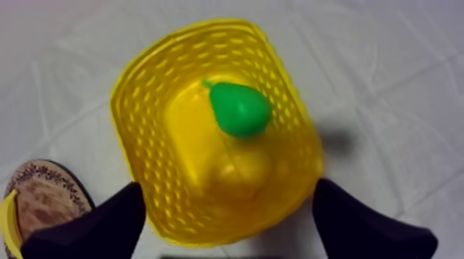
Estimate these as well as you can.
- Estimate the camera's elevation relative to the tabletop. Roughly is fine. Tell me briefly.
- The lens's height over the tabletop is 33 cm.
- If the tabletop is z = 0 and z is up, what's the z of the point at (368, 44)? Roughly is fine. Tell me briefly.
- Measured up from the tabletop, the point at (368, 44) is at 0 cm.
